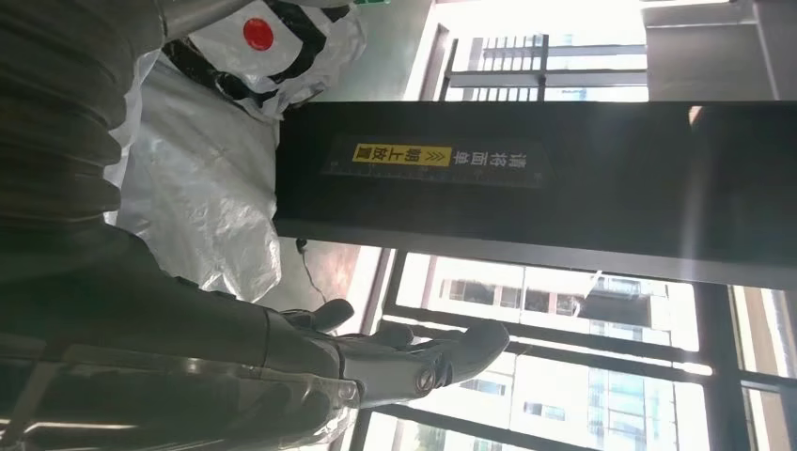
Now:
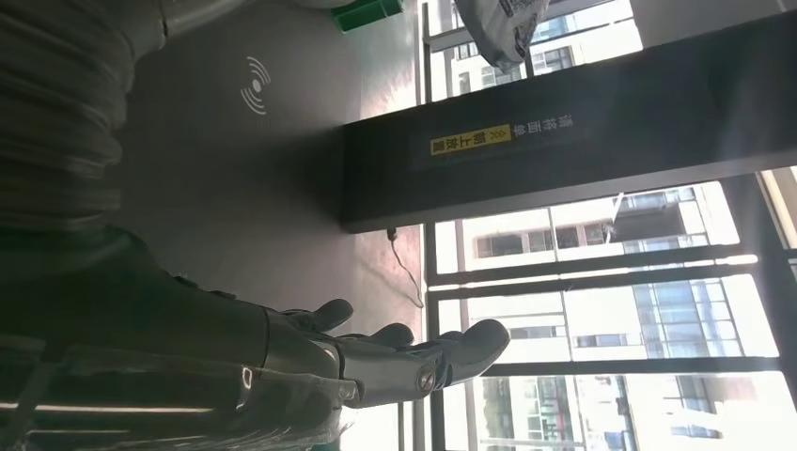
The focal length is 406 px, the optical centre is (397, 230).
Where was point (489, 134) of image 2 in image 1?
[425, 154]
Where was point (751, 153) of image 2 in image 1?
[731, 258]
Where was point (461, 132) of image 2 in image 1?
[394, 142]
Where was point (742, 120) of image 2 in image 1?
[728, 213]
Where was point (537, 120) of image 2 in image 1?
[485, 152]
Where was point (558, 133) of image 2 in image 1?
[503, 173]
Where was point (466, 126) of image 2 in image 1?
[403, 137]
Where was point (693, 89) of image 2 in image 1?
[678, 161]
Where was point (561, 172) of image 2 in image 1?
[495, 220]
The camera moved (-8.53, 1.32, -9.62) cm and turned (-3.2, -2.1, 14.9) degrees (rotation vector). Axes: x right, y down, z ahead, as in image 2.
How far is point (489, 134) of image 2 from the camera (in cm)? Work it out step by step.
Same point in image 1: (425, 154)
Lens distortion: small
Corrected for the turn = (425, 154) rotated by (3.2, 2.1, -14.9) degrees = (416, 124)
Parallax in x = 416 - 489 = -73 px
Pixels from centre = 416 - 397 = 19 px
Depth = (focal length * move right - pixels from centre * move ahead) / parallax = (406 * (-8.53) - 19 * (-9.62)) / (-73) = (-3463.18 - (-182.78)) / (-73) = -3280.4 / (-73) = 44.9 cm
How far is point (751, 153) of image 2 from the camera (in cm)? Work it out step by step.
Same point in image 1: (731, 258)
Lens distortion: small
Corrected for the turn = (731, 258) rotated by (3.2, 2.1, -14.9) degrees = (751, 144)
Parallax in y = 144 - 153 = -9 px, too small to triangulate
Depth: about 35.2 cm
